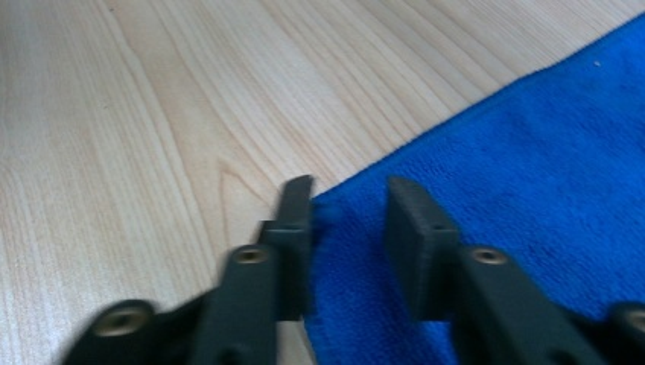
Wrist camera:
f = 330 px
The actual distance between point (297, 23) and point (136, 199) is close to 110 millimetres.
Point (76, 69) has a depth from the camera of 148 millimetres.
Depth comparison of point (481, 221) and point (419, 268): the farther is point (481, 221).
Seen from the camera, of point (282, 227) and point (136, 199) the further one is point (136, 199).
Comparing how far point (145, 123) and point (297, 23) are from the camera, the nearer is point (145, 123).
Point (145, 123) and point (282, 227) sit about 95 millimetres from each other.
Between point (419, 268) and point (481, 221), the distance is 53 millimetres.
